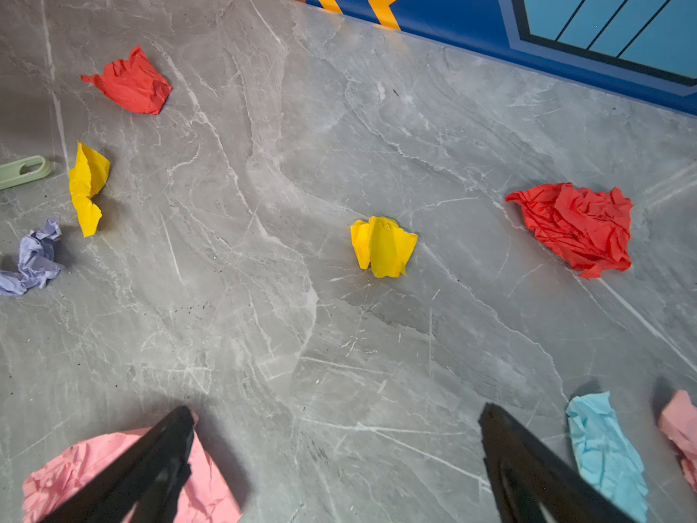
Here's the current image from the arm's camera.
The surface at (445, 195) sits 29 centimeters from the camera.
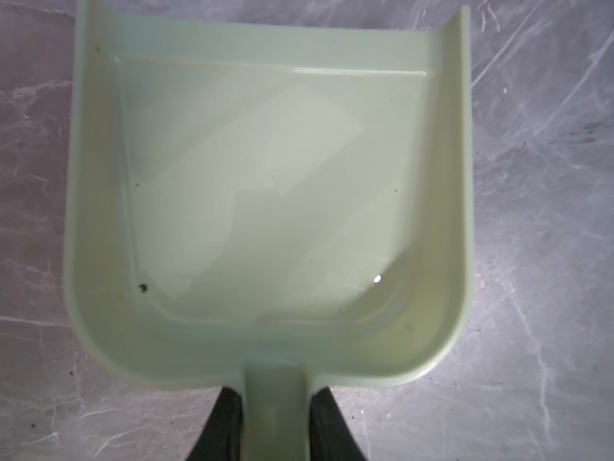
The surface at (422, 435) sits 15 centimeters from the camera.
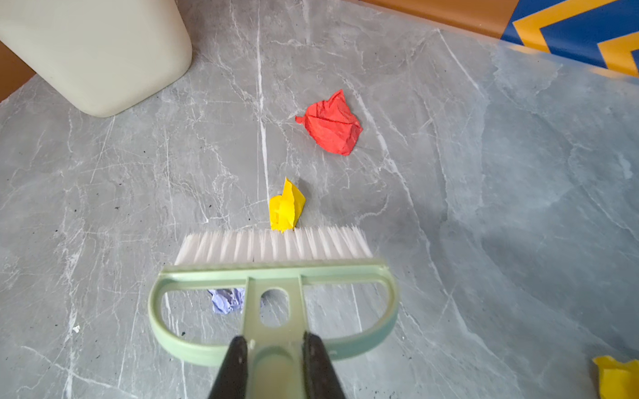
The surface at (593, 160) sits 31 centimeters from the camera.
